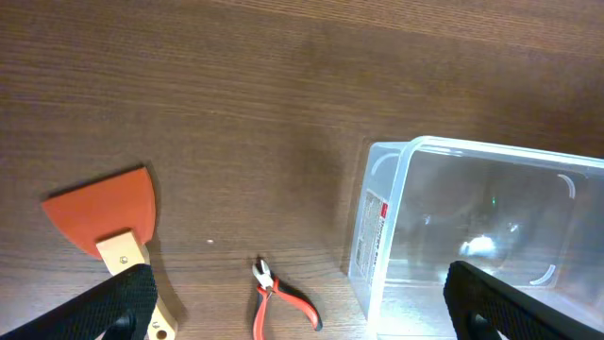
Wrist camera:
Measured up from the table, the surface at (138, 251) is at 0.016m.
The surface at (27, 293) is 0.000m above the table.
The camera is 0.316m above the table.
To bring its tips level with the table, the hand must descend 0.228m.
